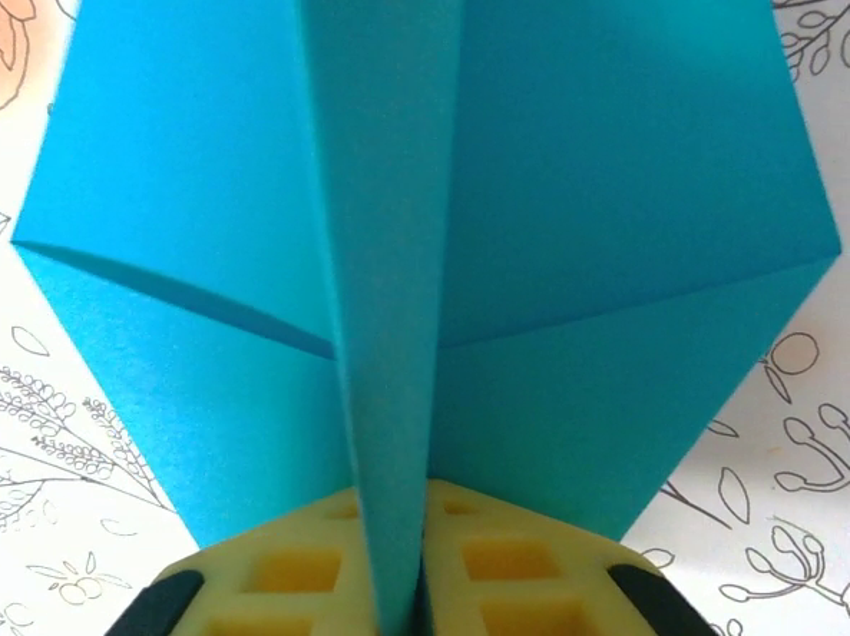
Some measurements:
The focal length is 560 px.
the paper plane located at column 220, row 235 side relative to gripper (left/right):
left
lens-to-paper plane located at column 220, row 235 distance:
7.7 cm
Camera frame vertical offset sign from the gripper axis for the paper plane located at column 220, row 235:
up
